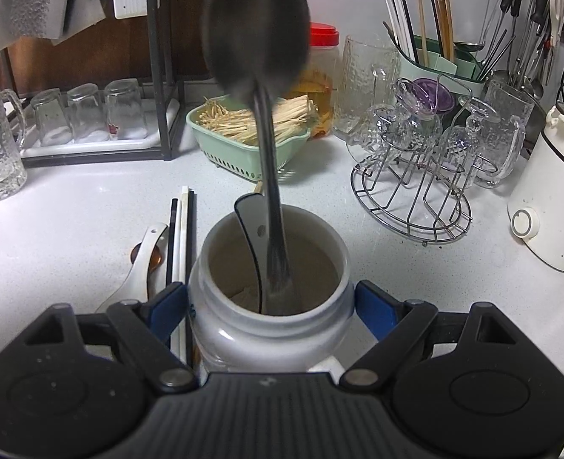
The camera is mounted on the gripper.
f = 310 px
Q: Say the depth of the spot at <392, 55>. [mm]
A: about 371 mm
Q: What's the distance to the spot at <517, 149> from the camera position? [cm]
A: about 32.4 cm
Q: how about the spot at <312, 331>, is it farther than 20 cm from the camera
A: no
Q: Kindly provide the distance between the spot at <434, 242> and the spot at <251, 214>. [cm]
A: about 26.7 cm
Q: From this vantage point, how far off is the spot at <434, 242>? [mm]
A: about 323 mm
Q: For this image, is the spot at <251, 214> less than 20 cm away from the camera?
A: yes
